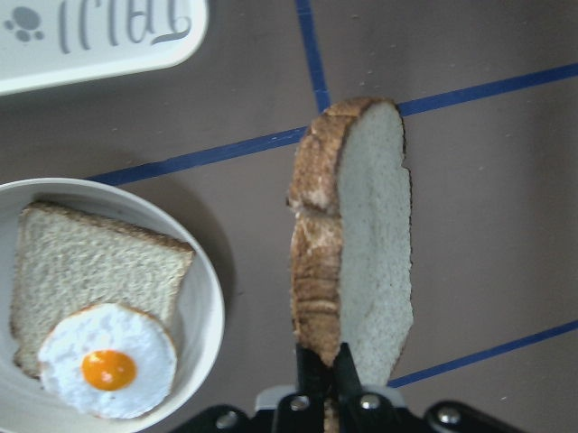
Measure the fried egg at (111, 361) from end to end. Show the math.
Real size ≈ 9.1 cm
Opposite edges: (42, 344), (174, 377)
Size in pixels = √((174 − 42)² + (377 − 344)²) = 136 px
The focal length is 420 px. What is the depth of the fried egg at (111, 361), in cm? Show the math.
Distance from the camera = focal length × real size ÷ size in pixels = 420 × 9.1 ÷ 136 = 28.1 cm
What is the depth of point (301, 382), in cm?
12.7
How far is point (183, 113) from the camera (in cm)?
28.1
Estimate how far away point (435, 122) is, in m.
0.316
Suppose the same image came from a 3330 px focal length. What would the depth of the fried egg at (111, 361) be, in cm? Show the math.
Distance from the camera = focal length × real size ÷ size in pixels = 3330 × 9.1 ÷ 136 = 222.8 cm
